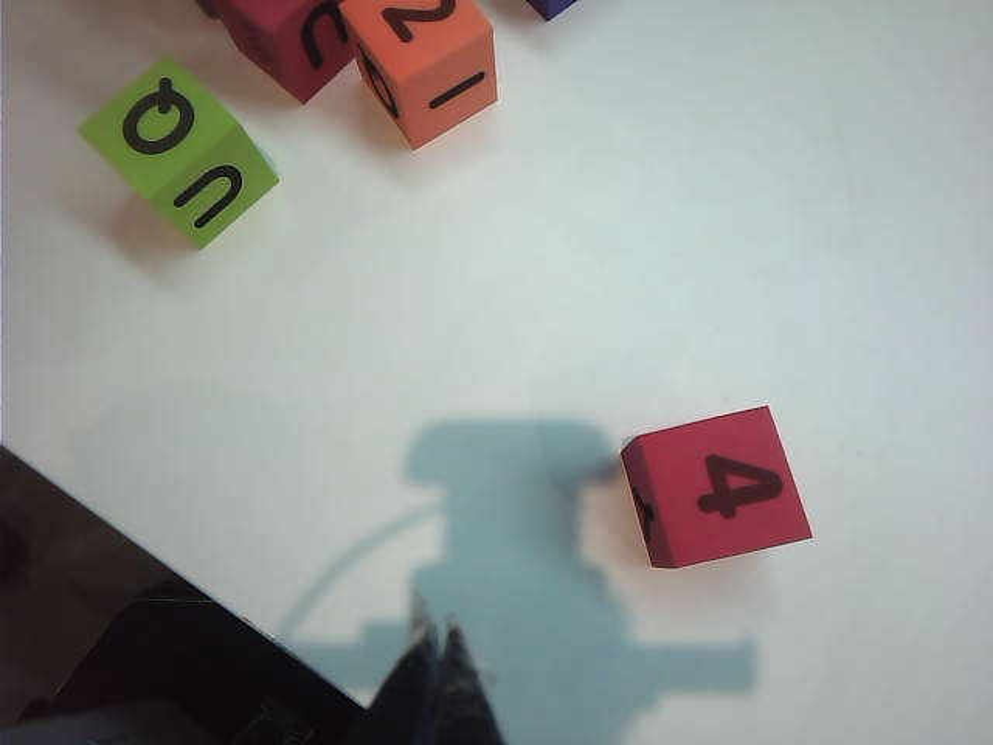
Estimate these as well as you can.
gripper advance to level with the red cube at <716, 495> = 5in
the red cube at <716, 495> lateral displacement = 3in to the right
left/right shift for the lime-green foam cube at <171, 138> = 5in to the left
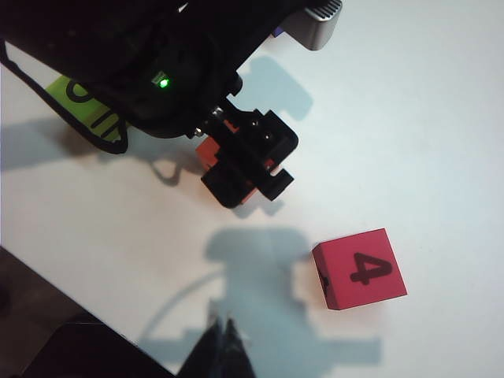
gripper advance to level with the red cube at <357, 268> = 5in
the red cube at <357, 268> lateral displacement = 3in to the right
